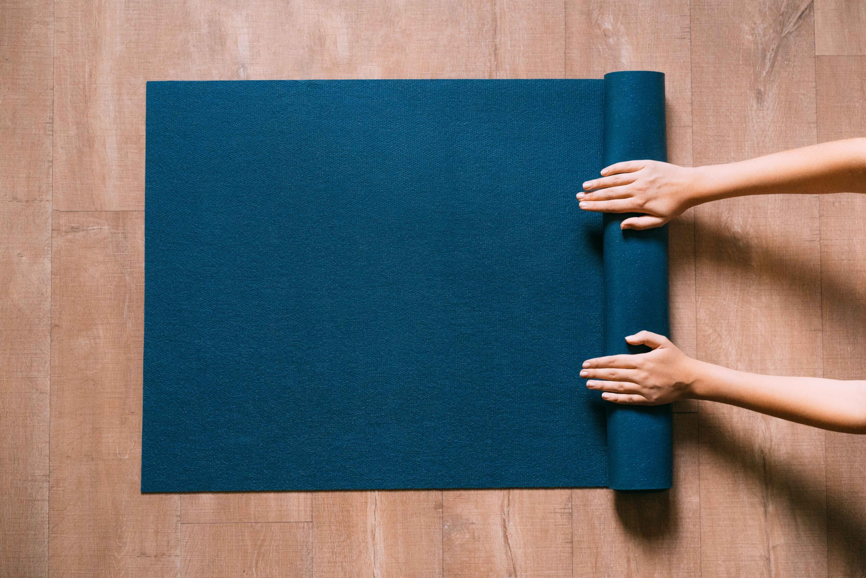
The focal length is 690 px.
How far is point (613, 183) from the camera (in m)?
0.98
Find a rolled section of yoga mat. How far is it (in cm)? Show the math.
Pixel: (636, 282)
Edge pixels: (633, 71), (636, 490)
Size in pixels = √((636 - 633)² + (490 - 71)²) = 419 px
Actual size ≈ 59.5 cm
Depth = focal length × actual size / size in pixels = 690 × 59.5 / 419 = 98.0 cm
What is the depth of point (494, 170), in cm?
105.7
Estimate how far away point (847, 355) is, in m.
1.07
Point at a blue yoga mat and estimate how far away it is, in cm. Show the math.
Pixel: (396, 284)
Edge pixels: (145, 293), (665, 276)
Size in pixels = √((665 - 145)² + (293 - 276)²) = 520 px
Actual size ≈ 78.9 cm
Depth = focal length × actual size / size in pixels = 690 × 78.9 / 520 = 104.7 cm
